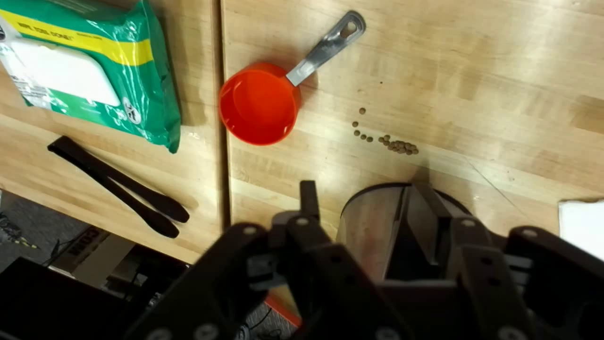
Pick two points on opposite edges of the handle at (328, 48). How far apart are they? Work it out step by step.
Real span ≈ 7.6 cm
Edges: (293, 84), (361, 16)
Apparent span = sqrt((361 - 293)^2 + (84 - 16)^2) = 96 px
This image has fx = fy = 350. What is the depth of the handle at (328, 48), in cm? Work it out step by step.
Depth = focal length * real span / apparent span = 350 * 7.6 / 96 = 27.7 cm
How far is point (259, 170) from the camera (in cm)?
43.2
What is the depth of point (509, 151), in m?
0.304
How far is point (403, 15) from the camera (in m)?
0.264
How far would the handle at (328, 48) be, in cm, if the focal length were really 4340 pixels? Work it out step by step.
Depth = focal length * real span / apparent span = 4340 * 7.6 / 96 = 343.6 cm
